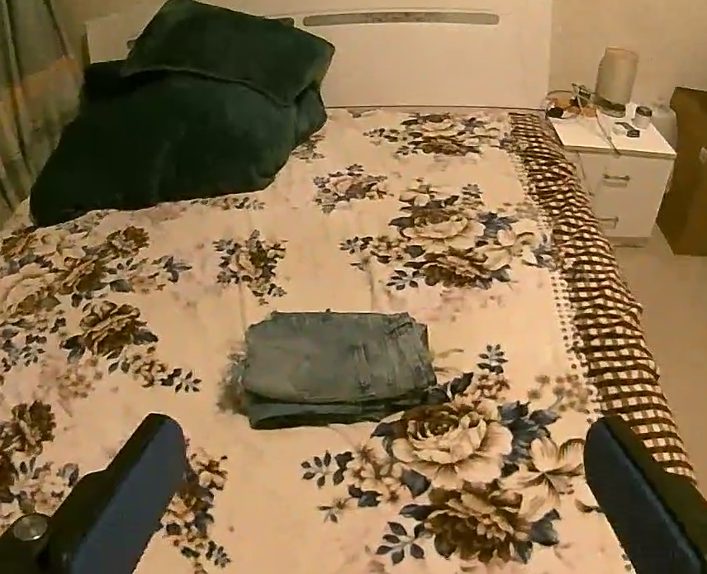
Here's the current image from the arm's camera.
Depth to pixel (x=163, y=281), please.
=> 4 feet
Estimate the real-world distance between pixel (x=135, y=125) and pixel (x=459, y=326).
=> 4 feet
Which would the camera see as farther away: pixel (x=177, y=238) or pixel (x=636, y=57)?
=> Pixel (x=636, y=57)
which is deeper pixel (x=595, y=8) or pixel (x=459, y=326)
=> Pixel (x=595, y=8)
